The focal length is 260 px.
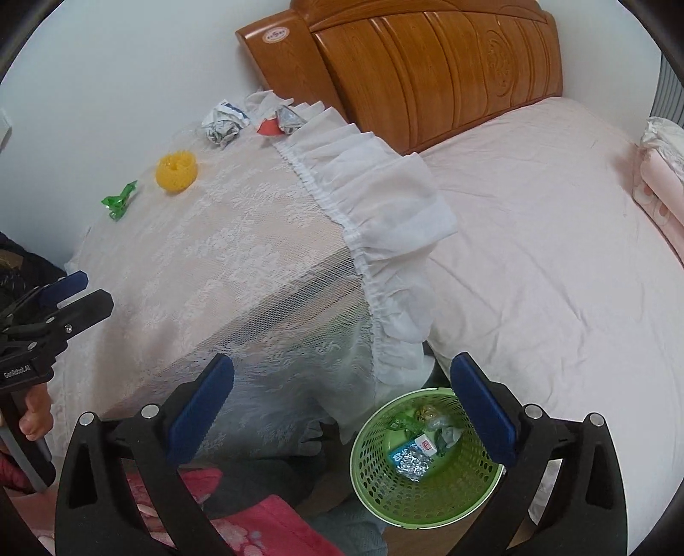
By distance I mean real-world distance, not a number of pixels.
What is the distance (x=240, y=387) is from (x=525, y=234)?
2.075 feet

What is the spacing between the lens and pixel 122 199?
402 mm

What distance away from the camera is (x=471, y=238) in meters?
0.525

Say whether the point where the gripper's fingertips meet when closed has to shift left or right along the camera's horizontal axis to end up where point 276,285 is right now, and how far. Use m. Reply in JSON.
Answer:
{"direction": "left", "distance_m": 0.052}

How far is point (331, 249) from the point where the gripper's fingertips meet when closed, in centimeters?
10.3

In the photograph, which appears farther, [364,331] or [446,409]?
[446,409]

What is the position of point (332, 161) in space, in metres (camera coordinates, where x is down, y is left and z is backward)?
(-0.119, 0.008, -0.242)

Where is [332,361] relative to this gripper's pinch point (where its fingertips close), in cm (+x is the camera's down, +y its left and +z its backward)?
(6.1, 1.0, -18.3)

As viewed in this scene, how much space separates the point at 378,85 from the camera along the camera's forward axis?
487 mm

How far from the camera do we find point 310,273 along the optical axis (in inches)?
8.28

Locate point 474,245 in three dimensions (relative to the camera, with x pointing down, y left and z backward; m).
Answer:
(-0.079, -0.290, -0.516)

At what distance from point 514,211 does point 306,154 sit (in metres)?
0.523

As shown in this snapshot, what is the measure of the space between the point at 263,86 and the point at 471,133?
644 millimetres

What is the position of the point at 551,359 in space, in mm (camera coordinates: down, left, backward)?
(148, -404, -368)

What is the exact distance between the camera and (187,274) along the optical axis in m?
0.252

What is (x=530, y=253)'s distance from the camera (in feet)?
1.546

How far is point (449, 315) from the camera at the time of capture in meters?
0.485

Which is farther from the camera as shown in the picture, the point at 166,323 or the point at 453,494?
the point at 453,494

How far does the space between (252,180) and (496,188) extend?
590 millimetres

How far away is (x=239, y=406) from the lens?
341mm

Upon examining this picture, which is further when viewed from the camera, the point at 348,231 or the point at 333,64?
the point at 333,64

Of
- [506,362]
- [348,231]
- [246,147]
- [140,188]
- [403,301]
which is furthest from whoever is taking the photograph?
[140,188]

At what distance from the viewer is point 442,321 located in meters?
0.490

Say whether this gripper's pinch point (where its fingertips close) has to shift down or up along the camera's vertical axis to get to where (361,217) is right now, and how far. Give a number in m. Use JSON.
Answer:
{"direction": "up", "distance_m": 0.090}

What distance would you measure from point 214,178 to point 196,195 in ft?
0.121

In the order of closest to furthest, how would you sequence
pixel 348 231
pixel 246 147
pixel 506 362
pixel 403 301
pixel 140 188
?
1. pixel 348 231
2. pixel 403 301
3. pixel 246 147
4. pixel 506 362
5. pixel 140 188

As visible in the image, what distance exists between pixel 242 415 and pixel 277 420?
13.1 centimetres
